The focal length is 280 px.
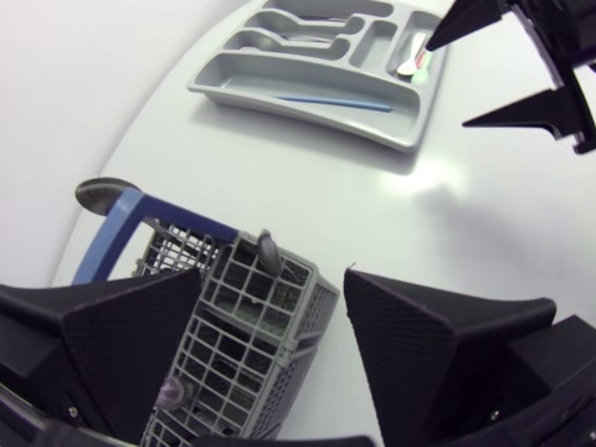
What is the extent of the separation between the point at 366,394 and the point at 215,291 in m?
0.181

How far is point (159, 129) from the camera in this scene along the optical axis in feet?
1.513

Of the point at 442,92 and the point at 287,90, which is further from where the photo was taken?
the point at 287,90

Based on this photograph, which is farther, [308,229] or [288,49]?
[288,49]

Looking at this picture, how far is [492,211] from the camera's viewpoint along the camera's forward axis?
25.1cm

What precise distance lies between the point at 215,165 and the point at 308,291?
0.278m

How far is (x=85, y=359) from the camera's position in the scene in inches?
1.60

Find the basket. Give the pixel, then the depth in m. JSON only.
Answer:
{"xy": [234, 348], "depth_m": 0.177}

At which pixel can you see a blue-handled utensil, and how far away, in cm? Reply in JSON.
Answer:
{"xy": [335, 103], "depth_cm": 35.1}

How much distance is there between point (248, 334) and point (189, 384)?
59 mm

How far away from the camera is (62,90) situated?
350 mm

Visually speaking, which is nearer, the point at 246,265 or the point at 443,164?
the point at 246,265

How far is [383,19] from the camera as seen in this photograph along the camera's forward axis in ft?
1.086

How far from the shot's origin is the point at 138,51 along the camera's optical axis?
18.04 inches

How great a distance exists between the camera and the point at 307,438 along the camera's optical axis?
0.755ft

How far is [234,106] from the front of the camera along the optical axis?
16.28 inches

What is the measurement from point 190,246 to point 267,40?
38.9 centimetres

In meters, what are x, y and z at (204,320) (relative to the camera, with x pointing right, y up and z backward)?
(-0.063, -0.068, -0.178)

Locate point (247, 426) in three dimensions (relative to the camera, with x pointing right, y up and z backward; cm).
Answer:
(-3.0, -13.1, -14.4)
